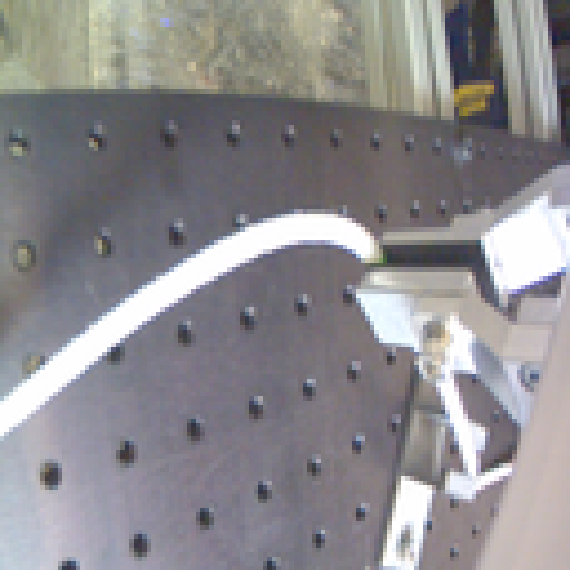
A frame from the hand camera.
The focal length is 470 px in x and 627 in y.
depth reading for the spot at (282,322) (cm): 18
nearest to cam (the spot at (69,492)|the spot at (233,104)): spot at (69,492)
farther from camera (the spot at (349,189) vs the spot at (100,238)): spot at (349,189)
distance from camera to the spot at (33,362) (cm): 12
